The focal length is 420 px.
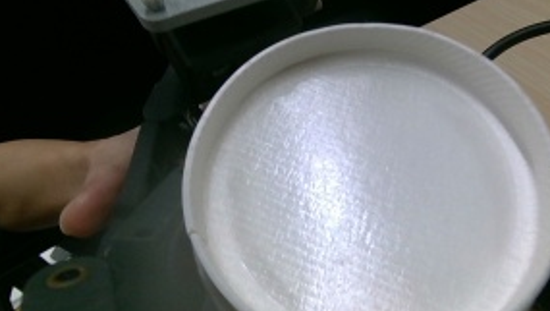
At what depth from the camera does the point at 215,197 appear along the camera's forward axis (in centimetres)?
7.7

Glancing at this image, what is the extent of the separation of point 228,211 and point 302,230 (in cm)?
1.3

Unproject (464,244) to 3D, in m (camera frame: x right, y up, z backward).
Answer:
(0.032, -0.015, -0.069)

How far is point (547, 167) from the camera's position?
70 mm

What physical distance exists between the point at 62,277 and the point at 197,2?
7.6 centimetres

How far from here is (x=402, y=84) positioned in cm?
8.5

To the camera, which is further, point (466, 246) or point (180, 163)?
point (180, 163)

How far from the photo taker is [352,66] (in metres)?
0.087

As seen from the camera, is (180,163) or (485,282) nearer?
(485,282)

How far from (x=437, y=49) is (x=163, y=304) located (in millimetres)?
70

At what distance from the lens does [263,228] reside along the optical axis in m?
0.074

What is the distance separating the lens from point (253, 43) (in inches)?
5.43

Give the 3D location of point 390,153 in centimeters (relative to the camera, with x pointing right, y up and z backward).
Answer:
(2.2, 0.0, -7.8)

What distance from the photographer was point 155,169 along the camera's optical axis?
14.9 cm

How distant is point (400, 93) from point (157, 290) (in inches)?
2.28

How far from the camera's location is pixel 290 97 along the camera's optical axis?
8.5 centimetres

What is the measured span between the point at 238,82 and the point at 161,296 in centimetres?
4.1

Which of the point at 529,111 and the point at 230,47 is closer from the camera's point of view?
the point at 529,111

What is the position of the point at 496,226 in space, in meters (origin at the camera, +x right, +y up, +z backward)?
(0.039, -0.013, -0.069)

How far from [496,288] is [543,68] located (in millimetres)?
382

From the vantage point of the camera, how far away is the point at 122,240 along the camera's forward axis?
0.232 ft
